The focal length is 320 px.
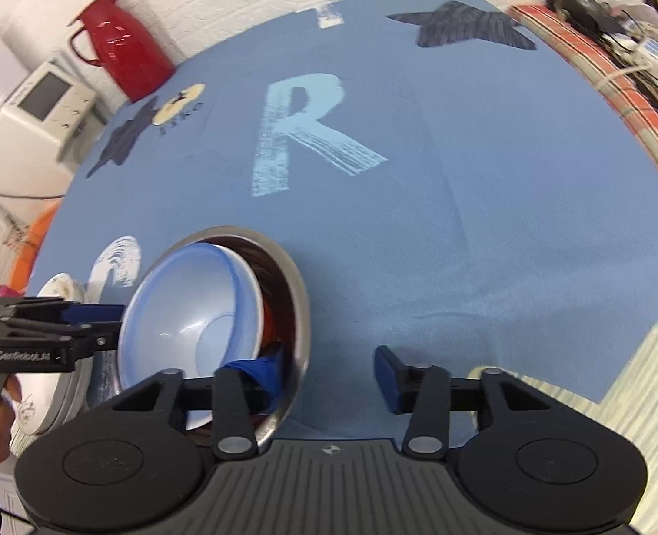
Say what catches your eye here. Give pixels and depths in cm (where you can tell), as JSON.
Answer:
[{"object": "white appliance", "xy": [38, 105]}, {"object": "red thermos", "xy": [124, 45], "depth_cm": 47.7}]

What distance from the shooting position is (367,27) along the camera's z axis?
15.34 inches

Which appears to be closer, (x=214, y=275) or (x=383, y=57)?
(x=214, y=275)

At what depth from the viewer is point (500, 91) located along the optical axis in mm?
243

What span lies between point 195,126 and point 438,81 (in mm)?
310

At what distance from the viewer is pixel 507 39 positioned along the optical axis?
0.936 ft

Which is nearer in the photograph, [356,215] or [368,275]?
[368,275]

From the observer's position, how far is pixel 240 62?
46.3 centimetres

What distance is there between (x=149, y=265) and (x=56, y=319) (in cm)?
10.9

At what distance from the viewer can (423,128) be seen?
0.247m

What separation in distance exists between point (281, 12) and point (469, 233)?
0.690m

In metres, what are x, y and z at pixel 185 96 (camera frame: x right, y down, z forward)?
(-0.250, -0.297, 0.468)

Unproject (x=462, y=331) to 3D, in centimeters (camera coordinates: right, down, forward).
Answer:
(7.4, 3.5, 16.8)

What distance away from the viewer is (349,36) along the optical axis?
386mm

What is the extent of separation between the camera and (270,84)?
1.222 feet

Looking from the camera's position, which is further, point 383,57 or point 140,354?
point 383,57

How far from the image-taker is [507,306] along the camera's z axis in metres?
0.164

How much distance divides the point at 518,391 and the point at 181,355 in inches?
6.79
